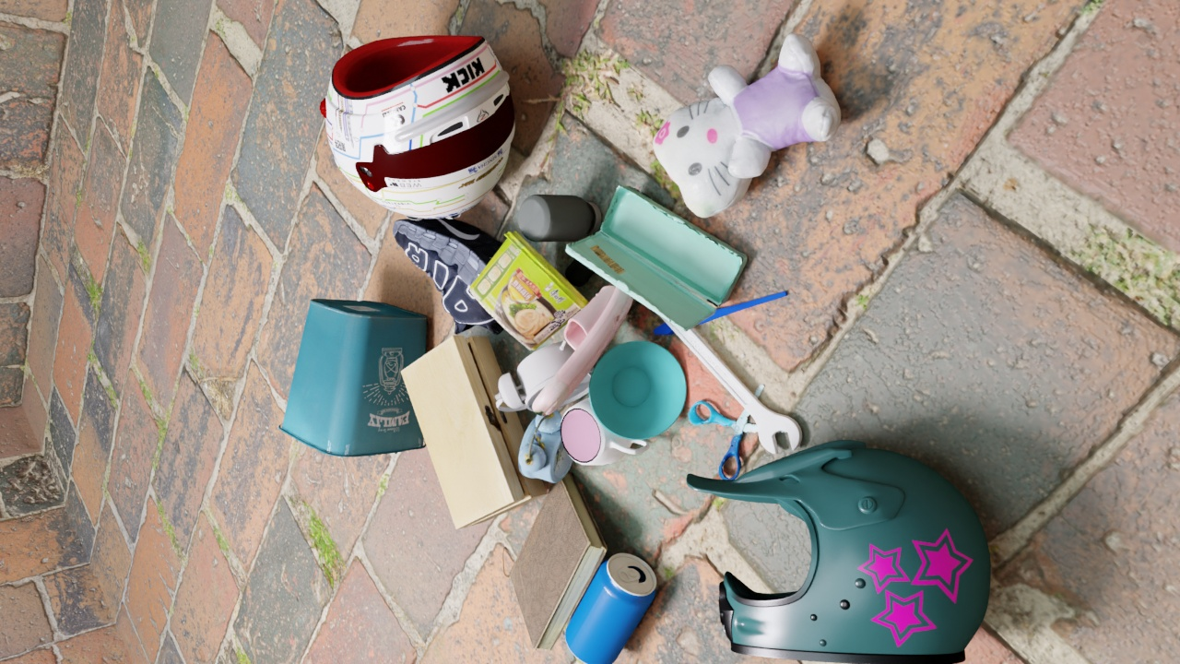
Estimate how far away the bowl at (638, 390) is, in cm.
105.3
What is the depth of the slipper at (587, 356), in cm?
102.1
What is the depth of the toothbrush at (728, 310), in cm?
99.5
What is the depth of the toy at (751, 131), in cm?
90.6
